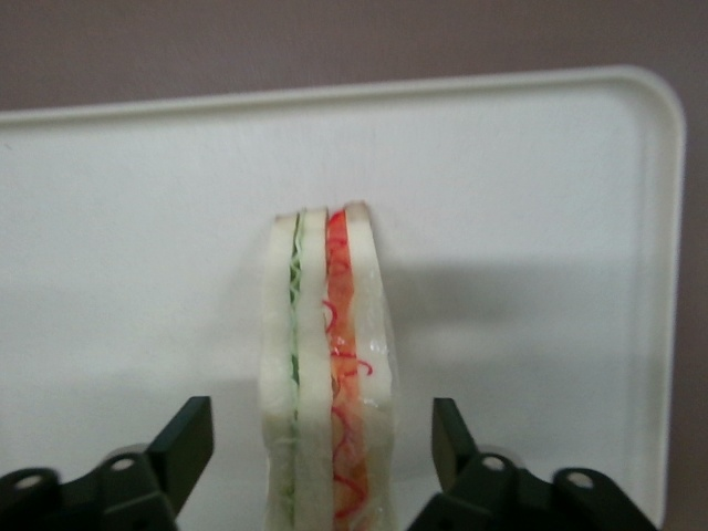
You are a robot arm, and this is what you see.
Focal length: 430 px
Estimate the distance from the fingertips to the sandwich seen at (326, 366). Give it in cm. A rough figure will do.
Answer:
2 centimeters
